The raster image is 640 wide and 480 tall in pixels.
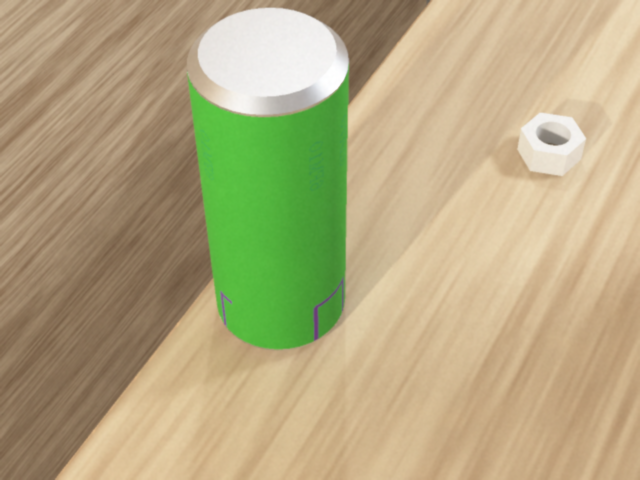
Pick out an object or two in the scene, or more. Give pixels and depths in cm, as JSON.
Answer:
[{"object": "can", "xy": [273, 172], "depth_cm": 36.2}]

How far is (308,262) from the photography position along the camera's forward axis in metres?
0.401

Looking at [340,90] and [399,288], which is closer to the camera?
[340,90]

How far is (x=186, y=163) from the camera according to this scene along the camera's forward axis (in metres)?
0.902

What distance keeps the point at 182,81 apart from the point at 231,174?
1.624ft

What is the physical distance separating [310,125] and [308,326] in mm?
105

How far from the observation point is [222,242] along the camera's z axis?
40.1 centimetres

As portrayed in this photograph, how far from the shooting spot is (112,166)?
0.799 metres

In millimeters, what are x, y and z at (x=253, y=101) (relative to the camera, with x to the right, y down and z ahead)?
(-21, -43, 343)

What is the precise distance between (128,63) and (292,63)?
0.439 meters

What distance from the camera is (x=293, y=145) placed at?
1.164 ft

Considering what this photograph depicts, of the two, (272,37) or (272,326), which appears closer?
(272,37)

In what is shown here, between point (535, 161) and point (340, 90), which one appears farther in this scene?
point (535, 161)

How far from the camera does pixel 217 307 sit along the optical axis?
44.9 centimetres

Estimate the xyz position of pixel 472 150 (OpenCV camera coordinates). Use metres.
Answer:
(0.072, -0.042, 0.518)

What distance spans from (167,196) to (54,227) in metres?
0.148

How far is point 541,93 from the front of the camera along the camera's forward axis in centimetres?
54.4

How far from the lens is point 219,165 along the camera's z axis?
368 millimetres
